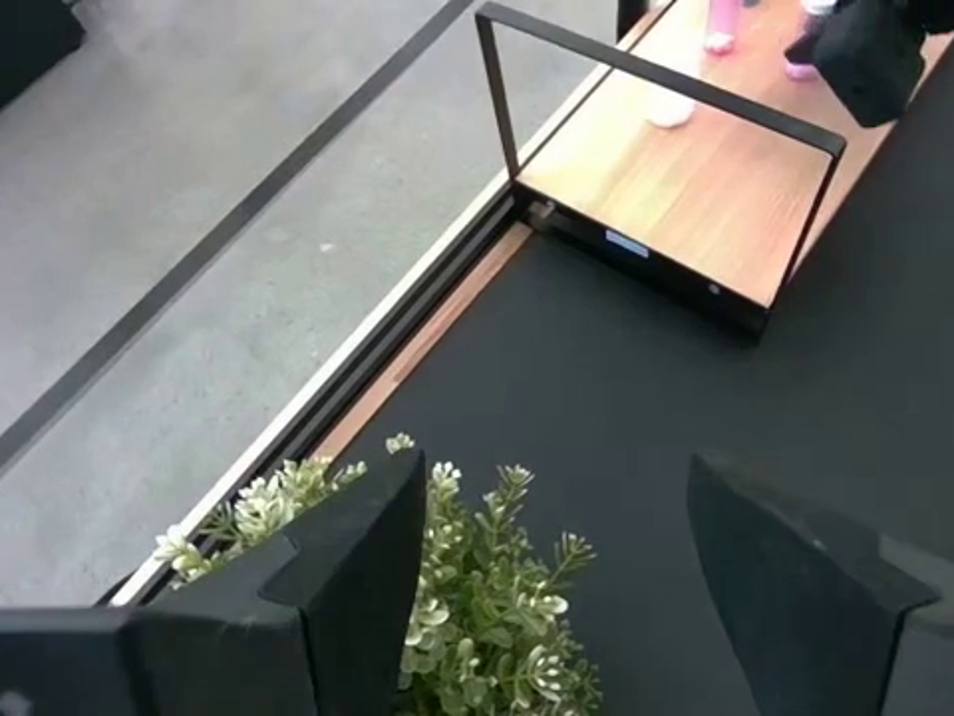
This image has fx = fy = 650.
Quick one: depth of the potted plant near x=491, y=653 in inches? Answer in JSON.
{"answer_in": 8.8}
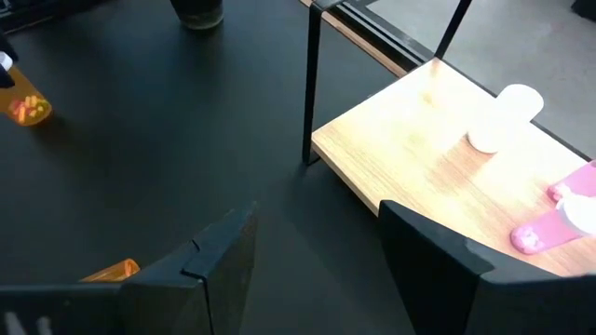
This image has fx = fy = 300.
Quick one: depth of the orange bottle near x=25, y=105 in inches? Answer in JSON.
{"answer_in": 12.9}
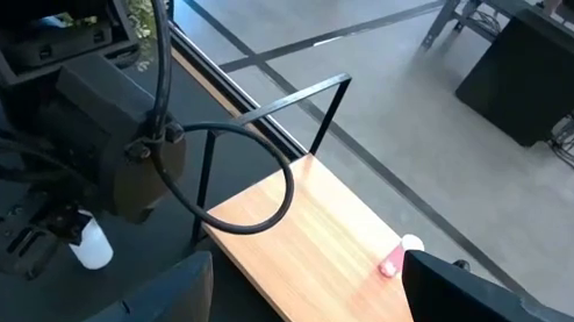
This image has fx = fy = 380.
Quick one: depth of the white bottle near x=93, y=251 in inches? Answer in JSON.
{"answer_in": 15.2}
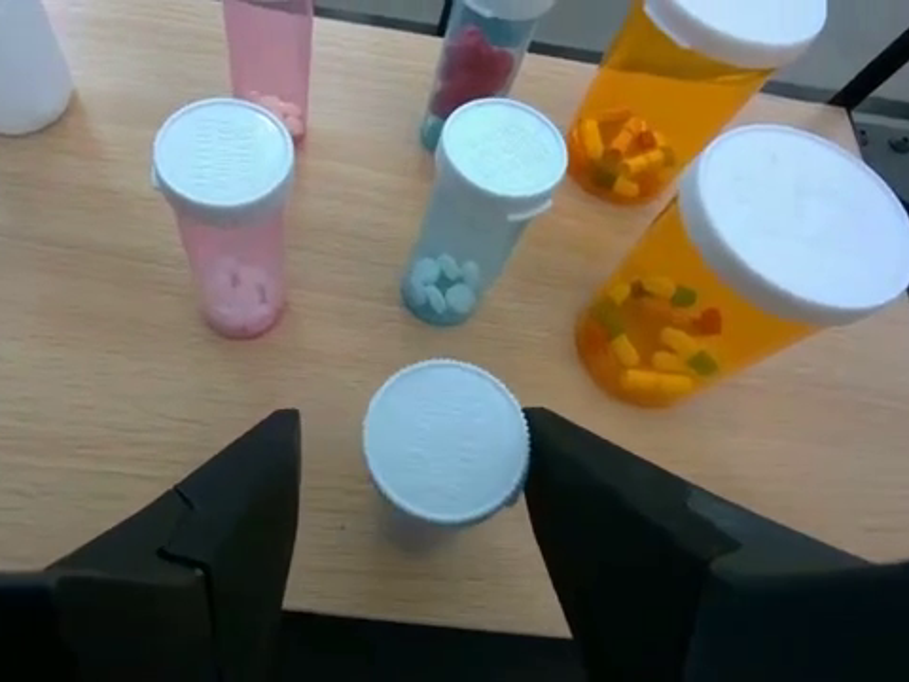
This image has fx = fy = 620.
Quick one: depth of the orange pill bottle near x=775, y=256 in inches? Answer in JSON.
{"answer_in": 4.6}
